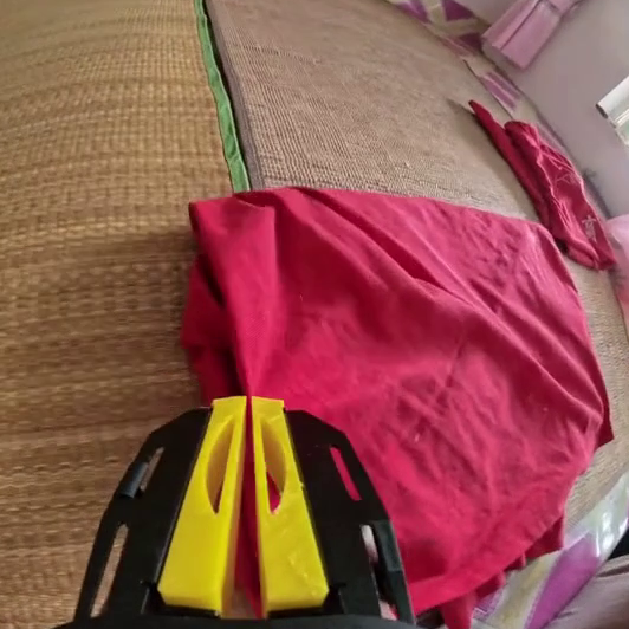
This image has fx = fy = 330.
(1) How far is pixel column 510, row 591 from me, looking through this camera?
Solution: About 213 millimeters
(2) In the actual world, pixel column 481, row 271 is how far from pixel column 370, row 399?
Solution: About 211 millimeters
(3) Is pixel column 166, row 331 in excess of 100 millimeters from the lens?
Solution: Yes
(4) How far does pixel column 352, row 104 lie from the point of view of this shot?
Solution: About 393 millimeters
